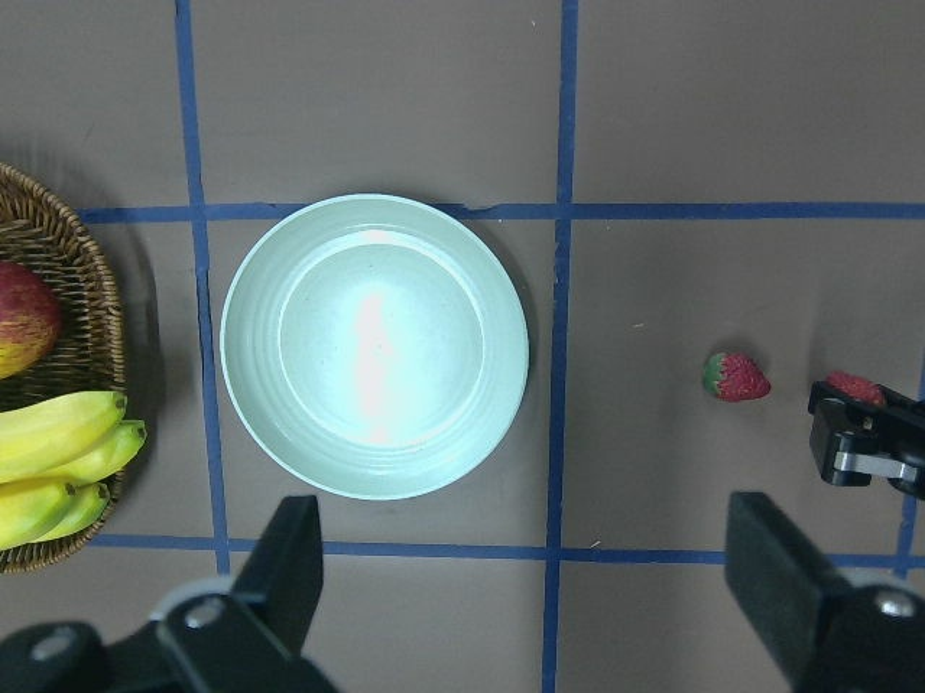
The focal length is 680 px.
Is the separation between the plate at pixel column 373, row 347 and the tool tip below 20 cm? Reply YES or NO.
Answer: NO
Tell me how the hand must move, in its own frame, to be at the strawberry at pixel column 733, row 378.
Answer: 14.2 cm to the right, 3.5 cm down, 25.6 cm forward
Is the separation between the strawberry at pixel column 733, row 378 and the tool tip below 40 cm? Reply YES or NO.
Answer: YES
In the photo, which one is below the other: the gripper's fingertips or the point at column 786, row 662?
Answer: the point at column 786, row 662
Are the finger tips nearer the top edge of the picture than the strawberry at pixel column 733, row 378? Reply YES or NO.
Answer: NO
